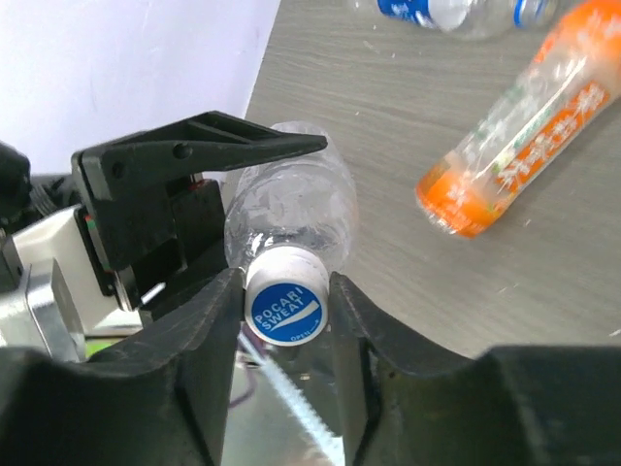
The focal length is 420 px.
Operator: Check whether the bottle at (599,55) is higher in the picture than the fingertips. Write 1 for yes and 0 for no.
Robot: 1
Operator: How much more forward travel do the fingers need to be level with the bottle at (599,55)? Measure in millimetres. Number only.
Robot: 160
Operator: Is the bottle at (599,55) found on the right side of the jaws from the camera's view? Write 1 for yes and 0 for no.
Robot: 1
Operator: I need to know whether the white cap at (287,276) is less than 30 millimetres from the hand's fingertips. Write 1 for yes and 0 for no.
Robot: 1
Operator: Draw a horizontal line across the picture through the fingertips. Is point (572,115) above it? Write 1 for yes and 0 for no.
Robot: 1
